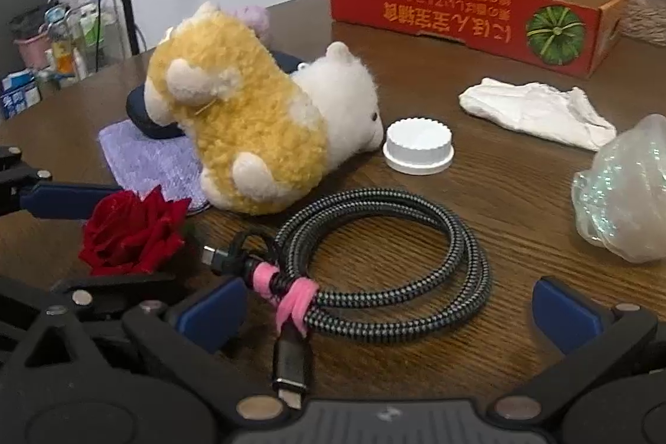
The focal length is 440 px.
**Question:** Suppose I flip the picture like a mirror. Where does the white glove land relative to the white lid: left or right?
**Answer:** Left.

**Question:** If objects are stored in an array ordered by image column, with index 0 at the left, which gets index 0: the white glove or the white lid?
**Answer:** The white lid.

